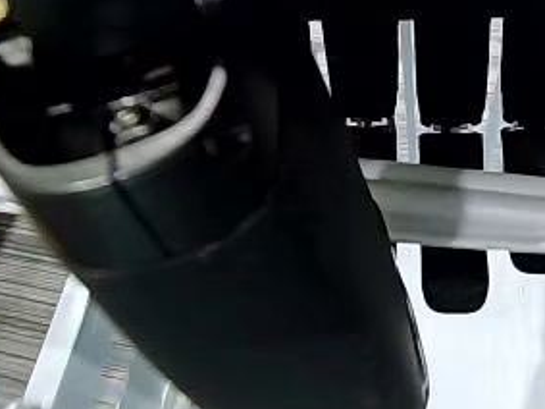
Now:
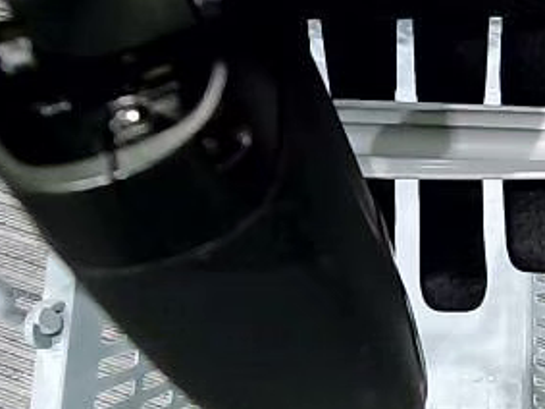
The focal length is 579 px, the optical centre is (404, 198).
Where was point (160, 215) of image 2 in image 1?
on the gripper
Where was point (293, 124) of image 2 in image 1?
on the gripper
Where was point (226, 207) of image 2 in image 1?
on the gripper
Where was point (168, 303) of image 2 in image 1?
on the gripper
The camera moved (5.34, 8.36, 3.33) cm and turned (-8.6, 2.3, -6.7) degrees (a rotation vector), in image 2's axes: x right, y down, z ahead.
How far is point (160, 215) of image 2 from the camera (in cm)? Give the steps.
Match in image 1: it moves with the camera, so can't triangulate
Depth by eye ~ 5.4 cm
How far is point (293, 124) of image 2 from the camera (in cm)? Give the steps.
Match in image 1: it moves with the camera, so can't triangulate
Depth by eye ~ 6.0 cm
